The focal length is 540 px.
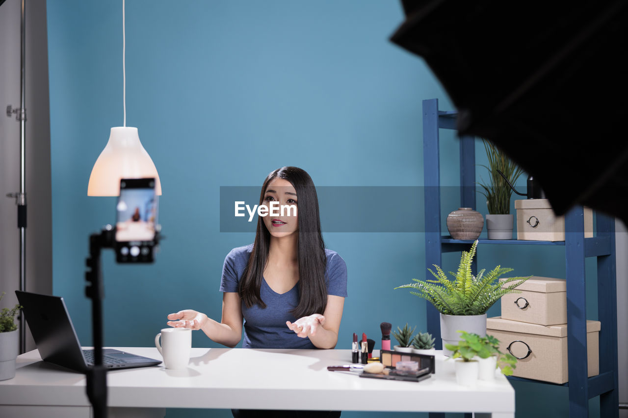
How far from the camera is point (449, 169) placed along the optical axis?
9.53 feet

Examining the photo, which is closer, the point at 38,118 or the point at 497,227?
the point at 497,227

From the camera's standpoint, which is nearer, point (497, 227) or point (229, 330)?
point (229, 330)

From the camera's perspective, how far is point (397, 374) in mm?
1461

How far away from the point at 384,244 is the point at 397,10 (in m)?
1.29

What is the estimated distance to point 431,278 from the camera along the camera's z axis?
105 inches

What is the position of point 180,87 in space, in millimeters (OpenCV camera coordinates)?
(-777, -708, 3129)

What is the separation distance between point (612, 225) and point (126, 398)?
82.4 inches

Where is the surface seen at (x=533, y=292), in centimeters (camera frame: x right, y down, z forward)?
(91, 35, 223)

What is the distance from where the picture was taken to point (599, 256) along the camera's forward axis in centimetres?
234

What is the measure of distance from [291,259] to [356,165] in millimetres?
922

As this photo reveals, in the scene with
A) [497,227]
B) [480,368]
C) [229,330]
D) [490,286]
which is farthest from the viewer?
[497,227]

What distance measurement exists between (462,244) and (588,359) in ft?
2.45

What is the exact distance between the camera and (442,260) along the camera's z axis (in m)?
2.93

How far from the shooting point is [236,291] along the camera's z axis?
2195 mm

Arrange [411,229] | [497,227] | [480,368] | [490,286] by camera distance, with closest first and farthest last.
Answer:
[480,368]
[490,286]
[497,227]
[411,229]

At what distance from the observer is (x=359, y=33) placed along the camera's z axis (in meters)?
2.99

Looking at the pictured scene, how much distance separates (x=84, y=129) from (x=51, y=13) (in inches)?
27.7

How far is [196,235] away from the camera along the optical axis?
3.10 m

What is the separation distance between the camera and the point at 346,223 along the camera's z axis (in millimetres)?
3000

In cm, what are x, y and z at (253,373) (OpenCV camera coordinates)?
(-17, 47, 153)

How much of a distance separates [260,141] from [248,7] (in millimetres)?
782

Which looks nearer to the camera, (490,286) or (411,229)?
(490,286)
